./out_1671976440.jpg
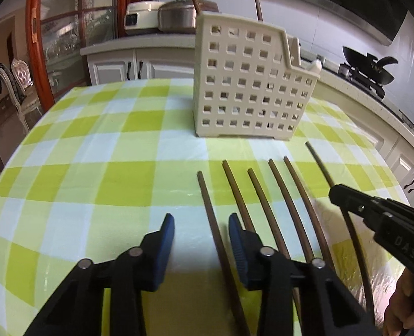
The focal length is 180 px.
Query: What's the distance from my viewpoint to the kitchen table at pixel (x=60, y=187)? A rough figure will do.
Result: around 14 centimetres
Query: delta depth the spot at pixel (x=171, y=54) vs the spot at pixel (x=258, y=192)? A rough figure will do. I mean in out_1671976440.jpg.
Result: around 38 centimetres
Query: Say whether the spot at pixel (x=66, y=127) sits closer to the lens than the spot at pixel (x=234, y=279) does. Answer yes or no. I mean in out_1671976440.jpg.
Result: no
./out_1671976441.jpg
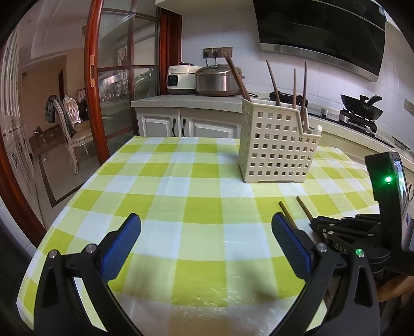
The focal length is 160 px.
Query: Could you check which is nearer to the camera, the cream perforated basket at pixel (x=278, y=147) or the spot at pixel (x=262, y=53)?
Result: the cream perforated basket at pixel (x=278, y=147)
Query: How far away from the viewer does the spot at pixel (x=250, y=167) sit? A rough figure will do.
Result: around 28 centimetres
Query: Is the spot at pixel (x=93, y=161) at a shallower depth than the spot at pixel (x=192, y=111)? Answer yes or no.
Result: no
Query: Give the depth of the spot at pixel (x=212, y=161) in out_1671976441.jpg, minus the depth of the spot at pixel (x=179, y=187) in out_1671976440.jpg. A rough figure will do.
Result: 21 centimetres
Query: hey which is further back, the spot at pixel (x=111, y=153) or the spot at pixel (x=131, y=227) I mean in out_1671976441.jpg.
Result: the spot at pixel (x=111, y=153)
